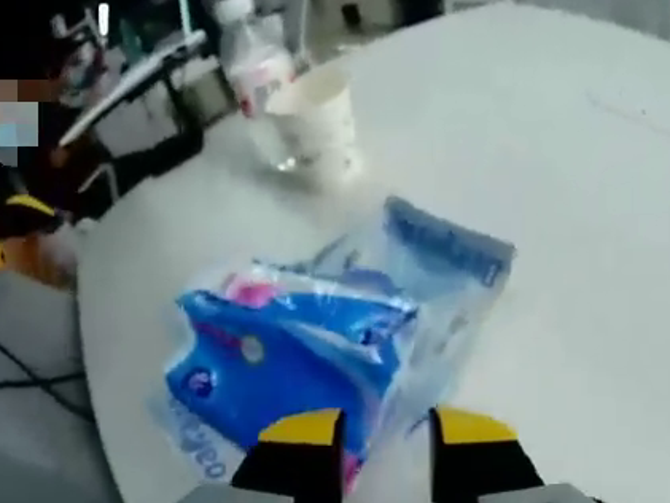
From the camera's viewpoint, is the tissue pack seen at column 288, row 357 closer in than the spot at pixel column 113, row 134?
yes
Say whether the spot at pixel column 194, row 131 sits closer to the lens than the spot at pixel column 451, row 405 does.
no
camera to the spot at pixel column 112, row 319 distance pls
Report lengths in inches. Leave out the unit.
10.6
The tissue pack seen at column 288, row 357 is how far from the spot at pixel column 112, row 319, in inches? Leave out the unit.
8.7
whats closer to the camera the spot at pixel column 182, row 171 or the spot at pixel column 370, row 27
spot at pixel column 182, row 171
